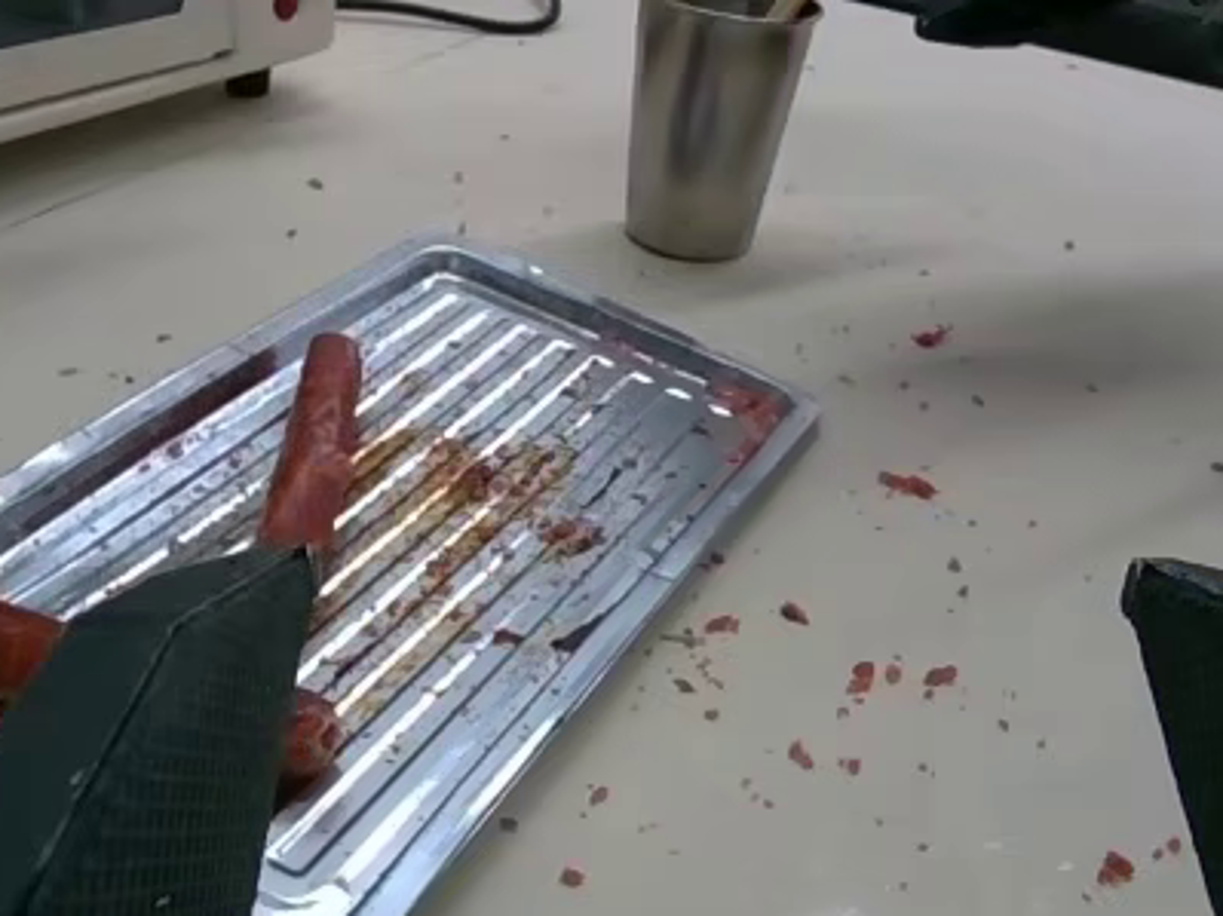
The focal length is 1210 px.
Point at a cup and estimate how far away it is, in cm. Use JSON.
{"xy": [718, 68], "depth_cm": 38.3}
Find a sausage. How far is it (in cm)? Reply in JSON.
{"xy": [317, 451], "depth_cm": 28.4}
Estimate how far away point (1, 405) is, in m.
0.31
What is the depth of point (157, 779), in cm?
7.1
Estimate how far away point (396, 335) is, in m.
0.35
